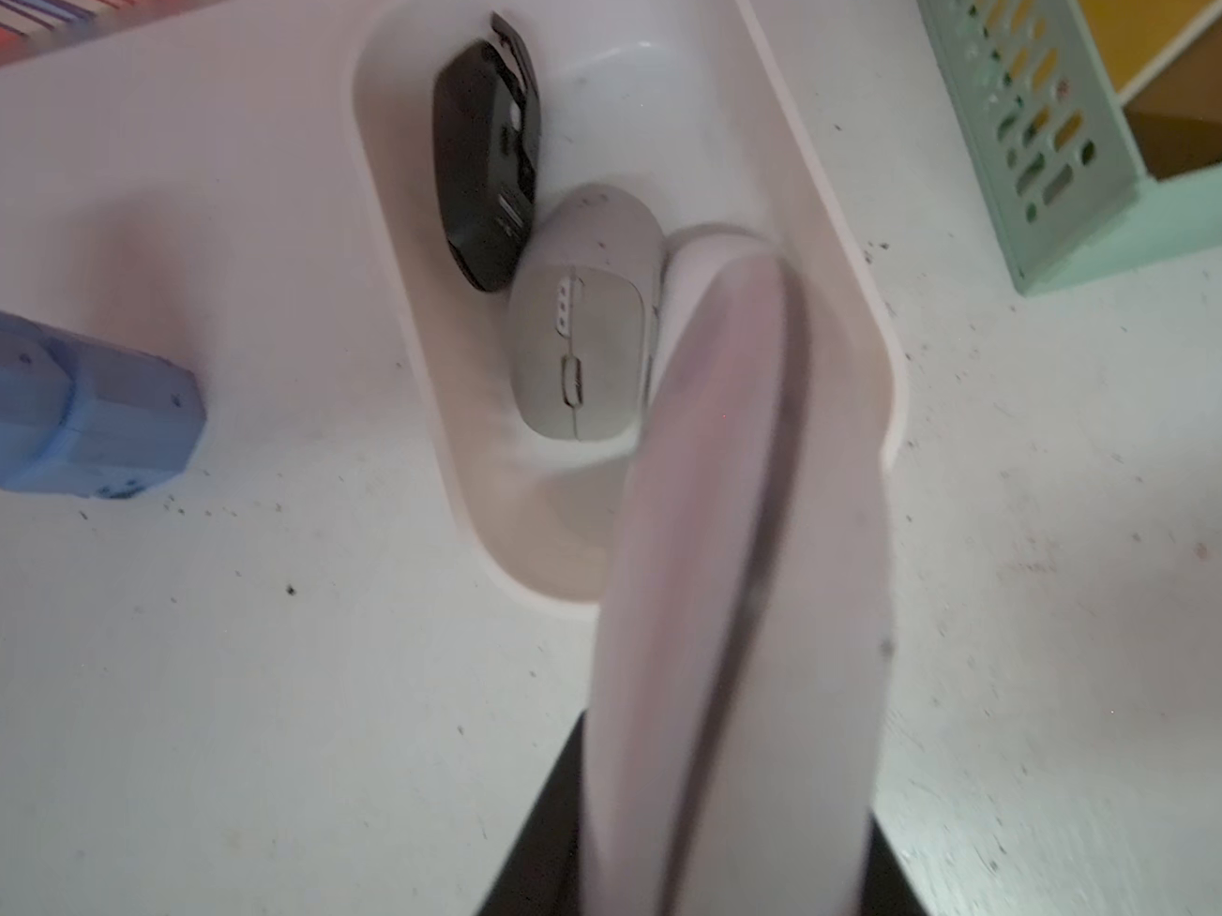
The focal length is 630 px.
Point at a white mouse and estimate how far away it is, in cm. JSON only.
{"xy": [580, 327], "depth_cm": 25.2}
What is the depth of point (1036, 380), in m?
0.27
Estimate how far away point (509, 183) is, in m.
0.26
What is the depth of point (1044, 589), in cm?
25.9
